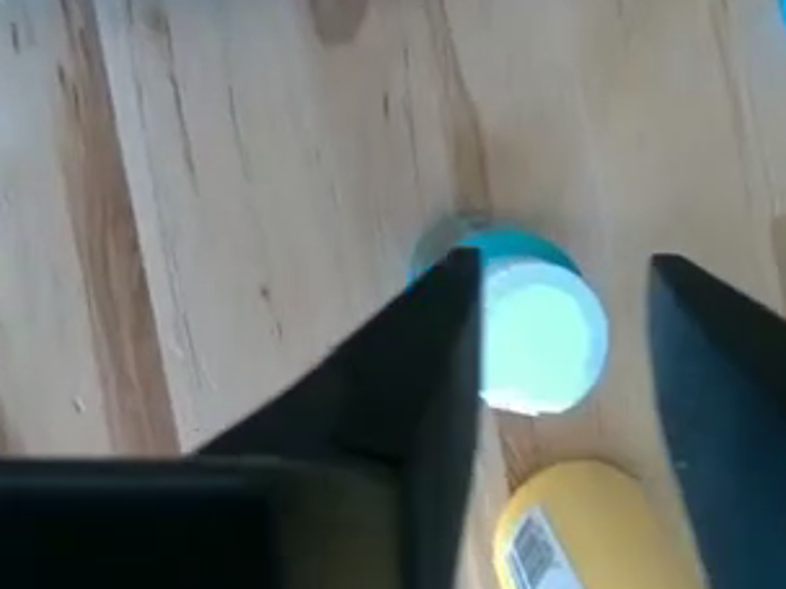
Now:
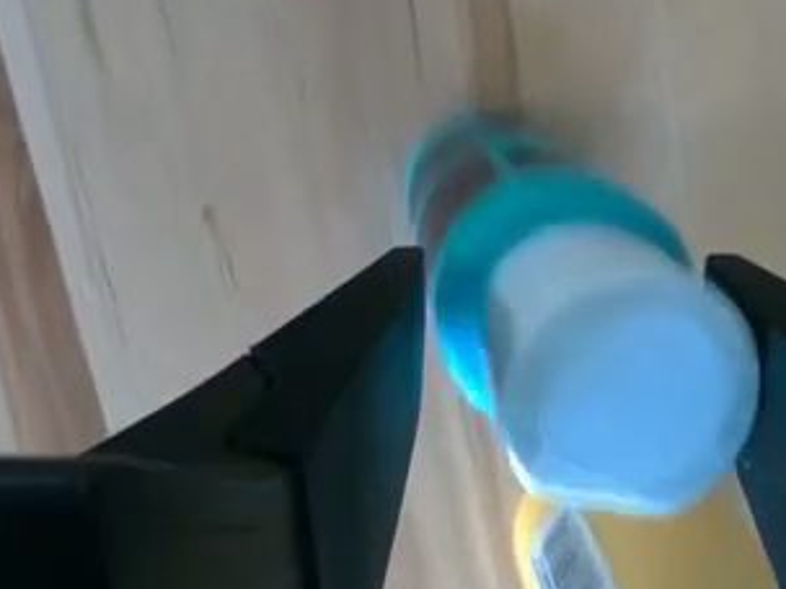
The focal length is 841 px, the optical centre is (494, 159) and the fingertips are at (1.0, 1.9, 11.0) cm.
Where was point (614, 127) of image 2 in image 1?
[560, 222]
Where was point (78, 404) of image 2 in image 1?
[162, 437]
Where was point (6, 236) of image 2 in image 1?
[120, 310]
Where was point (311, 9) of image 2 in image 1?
[341, 141]
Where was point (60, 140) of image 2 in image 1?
[163, 239]
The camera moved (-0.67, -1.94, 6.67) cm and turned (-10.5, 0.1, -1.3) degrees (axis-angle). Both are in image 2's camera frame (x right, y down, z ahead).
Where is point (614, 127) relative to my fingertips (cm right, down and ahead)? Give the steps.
Same point in image 1: (560, 222)
Lens distortion: small
Corrected for the turn = (560, 222) rotated by (10.5, -0.1, 1.3) degrees = (559, 69)
Disparity in y = 69 - 127 = -58 px
Pixels from centre = 69 - 159 = -90 px
Depth = (focal length * move down - pixels from centre * move ahead) / disparity = (841 * (-1.94) - (-90) * 6.67) / (-58) = (-1631.54 - (-600.3)) / (-58) = -1031.24 / (-58) = 17.8 cm
Right of the camera = (x - centre x) * depth / focal length = (614 - 494) * 17.8 / 841 = 2.5 cm
Down from the camera = (y - centre y) * depth / focal length = (127 - 159) * 17.8 / 841 = -0.7 cm
From the fingertips = (right, down, depth) - fingertips = (2.5, -0.7, 17.8) - (1.0, 1.9, 11.0) = (1.5, -2.6, 6.8) cm
Would the fingertips close on that exact spot? no
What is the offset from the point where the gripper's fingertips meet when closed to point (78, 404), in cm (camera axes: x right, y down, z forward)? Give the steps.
Same point in image 1: (162, 437)
Lens distortion: small
Corrected for the turn = (162, 437) rotated by (10.5, -0.1, 1.3) degrees = (170, 267)
Disparity in y = 267 - 404 = -137 px
Pixels from centre = 267 - 159 = 108 px
Depth = (focal length * move down - pixels from centre * move ahead) / disparity = (841 * (-1.94) - 108 * 6.67) / (-137) = (-1631.54 - 720.36) / (-137) = -2351.9 / (-137) = 17.2 cm
Right of the camera = (x - centre x) * depth / focal length = (78 - 494) * 17.2 / 841 = -8.5 cm
Down from the camera = (y - centre y) * depth / focal length = (404 - 159) * 17.2 / 841 = 5.0 cm
From the fingertips = (right, down, depth) - fingertips = (-8.5, 5.0, 17.2) - (1.0, 1.9, 11.0) = (-9.5, 3.1, 6.2) cm
Would the fingertips close on that exact spot? no
